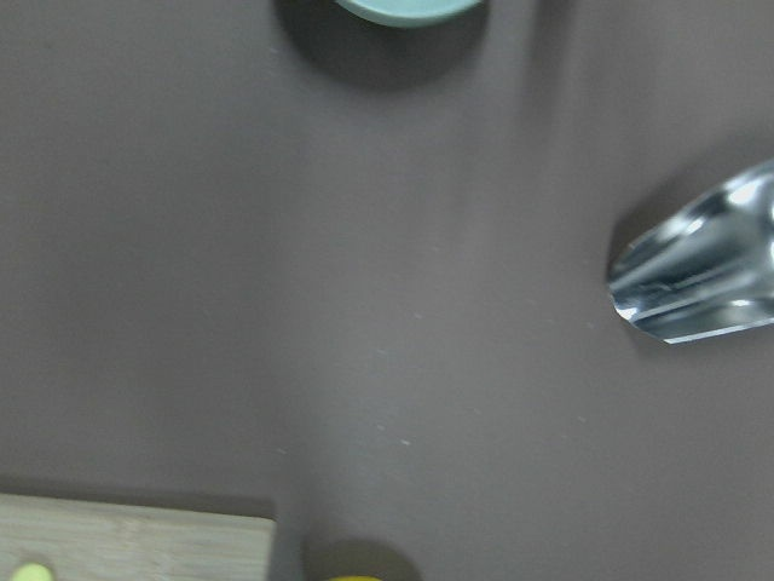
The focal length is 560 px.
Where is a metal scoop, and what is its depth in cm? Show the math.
Pixel: (694, 279)
Edges: (687, 206), (714, 334)
Apparent span = sqrt((714 - 687)^2 + (334 - 206)^2) = 131 px
Real span: about 8.1 cm
Distance from the camera = focal length * real span / apparent span = 560 * 8.1 / 131 = 34.6 cm
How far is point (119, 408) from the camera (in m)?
0.35
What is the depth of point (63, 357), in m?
0.34
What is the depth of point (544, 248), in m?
0.36
